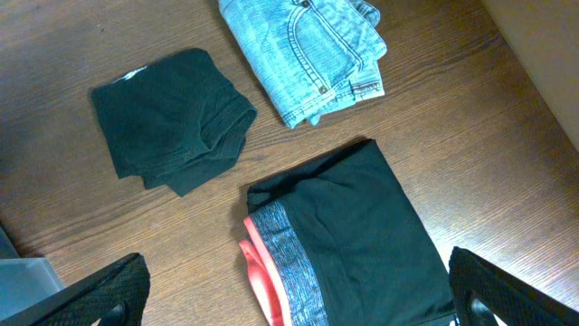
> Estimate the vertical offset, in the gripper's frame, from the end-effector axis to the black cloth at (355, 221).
Down 12.9 cm
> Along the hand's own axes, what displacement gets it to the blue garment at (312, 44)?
Right 2.8 cm, up 5.3 cm and forward 30.5 cm
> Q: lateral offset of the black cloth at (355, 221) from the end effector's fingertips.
Right 7.6 cm
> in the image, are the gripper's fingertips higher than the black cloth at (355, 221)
No
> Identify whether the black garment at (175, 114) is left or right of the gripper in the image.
Left
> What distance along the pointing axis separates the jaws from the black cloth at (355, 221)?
20.6 cm
